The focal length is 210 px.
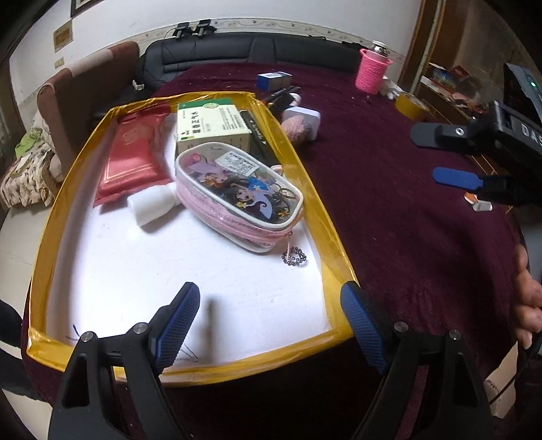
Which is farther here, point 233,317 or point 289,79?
point 289,79

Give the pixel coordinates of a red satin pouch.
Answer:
[130, 162]

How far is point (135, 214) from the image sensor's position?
0.441 ft

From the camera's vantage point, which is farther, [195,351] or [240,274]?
[240,274]

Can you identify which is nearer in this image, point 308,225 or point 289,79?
point 308,225

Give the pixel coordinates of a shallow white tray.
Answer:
(190, 369)

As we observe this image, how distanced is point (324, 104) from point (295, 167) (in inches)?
11.50

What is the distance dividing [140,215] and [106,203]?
7.3 centimetres

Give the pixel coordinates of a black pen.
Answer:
(256, 132)

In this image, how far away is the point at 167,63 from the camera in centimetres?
100.0

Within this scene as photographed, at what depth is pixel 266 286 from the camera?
0.476ft

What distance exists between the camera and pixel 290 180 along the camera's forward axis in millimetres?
189

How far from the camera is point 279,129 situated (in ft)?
0.672

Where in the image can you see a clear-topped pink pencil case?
[238, 196]

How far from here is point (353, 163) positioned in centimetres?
25.3

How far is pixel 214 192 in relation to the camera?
134mm

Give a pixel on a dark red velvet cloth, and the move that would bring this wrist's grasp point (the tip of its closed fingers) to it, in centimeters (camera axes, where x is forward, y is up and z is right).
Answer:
(406,220), offset (7.6, 4.4, 15.9)

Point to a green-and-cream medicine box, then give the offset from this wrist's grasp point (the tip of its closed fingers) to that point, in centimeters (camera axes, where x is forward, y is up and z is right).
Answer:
(213, 127), offset (5.3, 13.5, -5.7)

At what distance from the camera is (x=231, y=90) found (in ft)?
1.211

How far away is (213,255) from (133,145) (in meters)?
0.155

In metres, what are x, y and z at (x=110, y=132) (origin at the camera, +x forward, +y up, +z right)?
(0.203, 0.133, -0.223)

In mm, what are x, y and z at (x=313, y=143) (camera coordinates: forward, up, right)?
(268, 118, 60)

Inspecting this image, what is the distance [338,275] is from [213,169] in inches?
4.64
